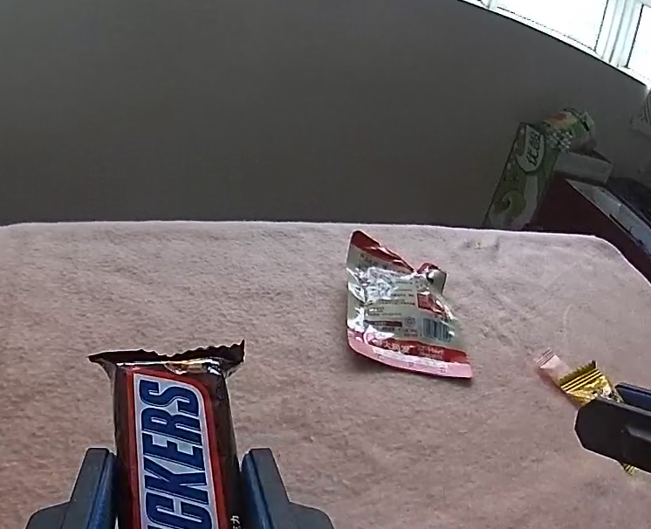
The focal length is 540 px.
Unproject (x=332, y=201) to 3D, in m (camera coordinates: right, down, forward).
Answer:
(0.013, -0.109, 0.932)

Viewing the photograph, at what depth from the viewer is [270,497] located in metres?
0.093

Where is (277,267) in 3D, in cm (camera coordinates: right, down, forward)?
(-3.0, 0.2, 32.9)

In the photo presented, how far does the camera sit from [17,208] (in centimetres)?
70.6

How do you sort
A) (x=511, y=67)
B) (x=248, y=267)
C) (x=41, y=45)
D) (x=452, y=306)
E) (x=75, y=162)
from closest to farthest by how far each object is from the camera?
(x=248, y=267), (x=452, y=306), (x=41, y=45), (x=75, y=162), (x=511, y=67)

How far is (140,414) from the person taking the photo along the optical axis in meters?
0.107

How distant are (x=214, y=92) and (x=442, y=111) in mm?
410

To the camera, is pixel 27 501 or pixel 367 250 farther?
pixel 367 250

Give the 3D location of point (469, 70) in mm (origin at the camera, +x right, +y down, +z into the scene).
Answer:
(269, -340, 890)

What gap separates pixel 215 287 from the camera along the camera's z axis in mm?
296

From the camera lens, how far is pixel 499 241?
456 millimetres

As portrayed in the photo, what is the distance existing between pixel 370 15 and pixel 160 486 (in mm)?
804

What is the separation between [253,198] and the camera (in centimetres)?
86.8

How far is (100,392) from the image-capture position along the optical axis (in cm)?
21.4

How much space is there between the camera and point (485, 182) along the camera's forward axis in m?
1.051

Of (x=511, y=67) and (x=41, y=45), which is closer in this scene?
(x=41, y=45)

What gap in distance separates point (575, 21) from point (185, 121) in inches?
74.03

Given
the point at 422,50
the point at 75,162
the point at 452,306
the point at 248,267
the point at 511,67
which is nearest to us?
the point at 248,267

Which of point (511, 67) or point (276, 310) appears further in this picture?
point (511, 67)

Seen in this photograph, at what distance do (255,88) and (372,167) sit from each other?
0.846 feet

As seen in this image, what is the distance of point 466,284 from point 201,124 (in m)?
0.523

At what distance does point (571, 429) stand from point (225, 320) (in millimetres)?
210

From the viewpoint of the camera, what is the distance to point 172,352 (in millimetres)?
245
